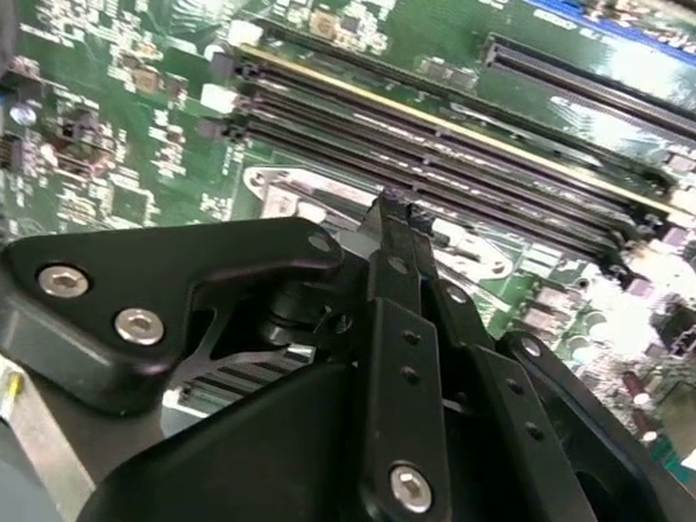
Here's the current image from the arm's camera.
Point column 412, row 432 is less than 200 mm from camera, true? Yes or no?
Yes.
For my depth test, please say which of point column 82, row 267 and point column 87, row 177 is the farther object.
Point column 87, row 177.
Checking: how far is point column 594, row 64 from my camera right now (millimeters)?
Approx. 158 mm.
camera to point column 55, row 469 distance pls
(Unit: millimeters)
Approx. 68 mm.
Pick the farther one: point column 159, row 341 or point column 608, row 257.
Point column 608, row 257.
